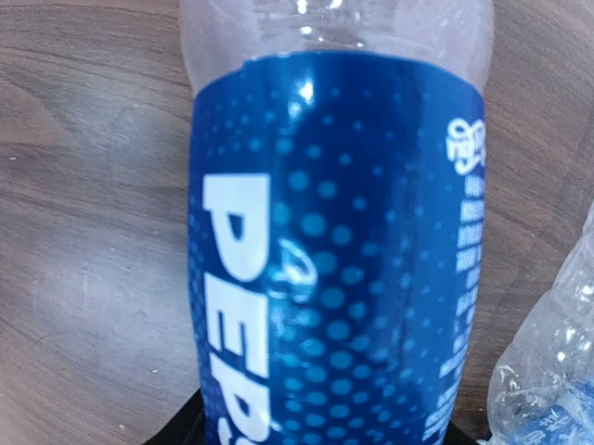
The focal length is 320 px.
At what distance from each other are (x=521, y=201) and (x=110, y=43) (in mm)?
167

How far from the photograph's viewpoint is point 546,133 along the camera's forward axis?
3.89 inches

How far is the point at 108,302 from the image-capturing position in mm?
98

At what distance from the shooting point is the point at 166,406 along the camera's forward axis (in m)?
0.103

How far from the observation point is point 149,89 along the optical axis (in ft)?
0.303

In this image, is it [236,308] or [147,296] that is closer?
[236,308]

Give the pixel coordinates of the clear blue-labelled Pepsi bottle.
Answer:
[334, 251]

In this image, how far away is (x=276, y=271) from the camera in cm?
4.5

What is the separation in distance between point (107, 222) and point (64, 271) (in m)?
0.030

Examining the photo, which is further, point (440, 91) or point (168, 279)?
point (168, 279)

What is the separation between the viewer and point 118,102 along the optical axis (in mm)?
92

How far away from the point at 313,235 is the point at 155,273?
0.076 metres

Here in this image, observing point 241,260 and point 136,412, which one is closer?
point 241,260

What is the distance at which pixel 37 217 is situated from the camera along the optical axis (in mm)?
94

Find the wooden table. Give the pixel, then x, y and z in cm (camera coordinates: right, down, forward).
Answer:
(84, 185), at (-7.8, -1.2, 9.4)

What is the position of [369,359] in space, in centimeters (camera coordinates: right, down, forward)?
(1.0, 2.1, 4.4)

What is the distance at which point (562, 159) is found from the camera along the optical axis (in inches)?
3.94

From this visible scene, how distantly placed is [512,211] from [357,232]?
0.092 meters

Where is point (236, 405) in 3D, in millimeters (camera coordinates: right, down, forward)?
(-12, 33, 49)
